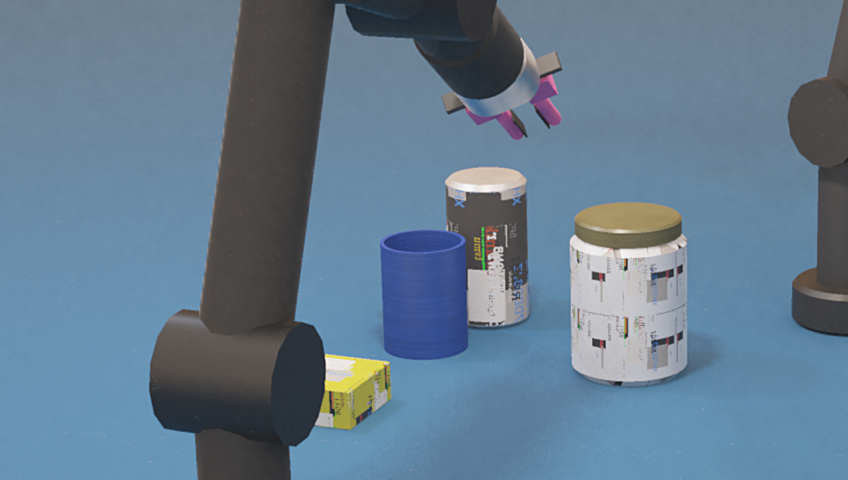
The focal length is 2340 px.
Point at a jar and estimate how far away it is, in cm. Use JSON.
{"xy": [628, 294], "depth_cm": 174.2}
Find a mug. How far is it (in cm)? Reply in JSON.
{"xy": [424, 294], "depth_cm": 182.6}
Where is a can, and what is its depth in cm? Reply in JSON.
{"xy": [492, 243], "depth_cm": 188.4}
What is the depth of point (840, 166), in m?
1.842
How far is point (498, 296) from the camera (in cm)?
189.7
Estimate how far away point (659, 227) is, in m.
1.739
